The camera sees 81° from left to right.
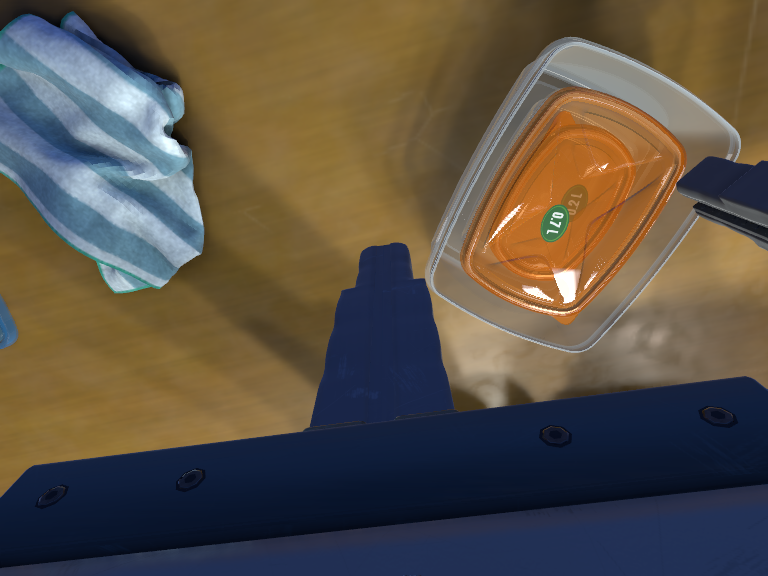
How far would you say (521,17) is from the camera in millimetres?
322

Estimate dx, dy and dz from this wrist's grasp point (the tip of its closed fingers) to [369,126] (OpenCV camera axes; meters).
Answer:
(-0.013, -0.118, 0.145)

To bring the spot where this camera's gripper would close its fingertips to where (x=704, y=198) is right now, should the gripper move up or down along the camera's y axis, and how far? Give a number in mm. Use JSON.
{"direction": "up", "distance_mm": 41}

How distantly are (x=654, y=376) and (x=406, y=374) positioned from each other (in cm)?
43.4

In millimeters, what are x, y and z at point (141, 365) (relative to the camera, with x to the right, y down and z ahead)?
(-240, 77, 446)

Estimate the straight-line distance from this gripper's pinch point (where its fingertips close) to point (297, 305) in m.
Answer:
0.226

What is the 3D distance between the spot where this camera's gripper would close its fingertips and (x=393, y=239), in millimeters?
186

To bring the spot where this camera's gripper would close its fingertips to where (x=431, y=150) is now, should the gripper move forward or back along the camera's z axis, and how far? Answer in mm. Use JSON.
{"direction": "forward", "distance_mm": 152}

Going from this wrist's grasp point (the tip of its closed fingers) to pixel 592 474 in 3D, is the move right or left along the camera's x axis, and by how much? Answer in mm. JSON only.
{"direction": "right", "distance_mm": 27}

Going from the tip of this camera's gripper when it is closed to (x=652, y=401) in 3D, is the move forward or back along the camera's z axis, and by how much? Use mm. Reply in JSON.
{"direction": "back", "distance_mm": 135}

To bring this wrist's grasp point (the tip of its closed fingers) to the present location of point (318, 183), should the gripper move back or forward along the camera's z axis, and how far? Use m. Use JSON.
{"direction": "forward", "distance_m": 0.163}

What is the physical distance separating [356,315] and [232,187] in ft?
0.904

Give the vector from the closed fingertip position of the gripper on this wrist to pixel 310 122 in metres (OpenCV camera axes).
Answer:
(-0.059, -0.120, 0.144)

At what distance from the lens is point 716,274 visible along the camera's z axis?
0.402m

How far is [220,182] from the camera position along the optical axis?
1.220 feet

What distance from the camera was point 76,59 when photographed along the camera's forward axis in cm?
30.5

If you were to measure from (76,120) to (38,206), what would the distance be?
0.241 feet

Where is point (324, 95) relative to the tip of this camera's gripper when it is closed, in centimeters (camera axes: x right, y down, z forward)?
(-4.7, -13.8, 13.6)

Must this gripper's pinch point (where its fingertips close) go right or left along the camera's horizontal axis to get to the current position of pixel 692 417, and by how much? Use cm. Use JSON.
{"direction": "right", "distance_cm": 4.5}

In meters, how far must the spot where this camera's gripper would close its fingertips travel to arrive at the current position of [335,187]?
0.185
